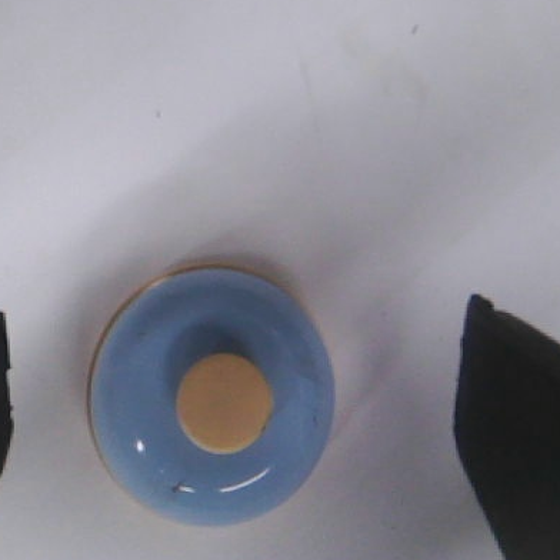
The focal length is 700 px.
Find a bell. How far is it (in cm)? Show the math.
Pixel: (213, 409)
Edges: (211, 266), (211, 525)
Apparent span = 525 − 266 = 259 px
True span ≈ 5.9 cm
Distance = focal length × true span ÷ apparent span = 700 × 5.9 ÷ 259 = 15.9 cm
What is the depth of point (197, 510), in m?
0.15
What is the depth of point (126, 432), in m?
0.16
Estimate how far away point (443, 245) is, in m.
0.20
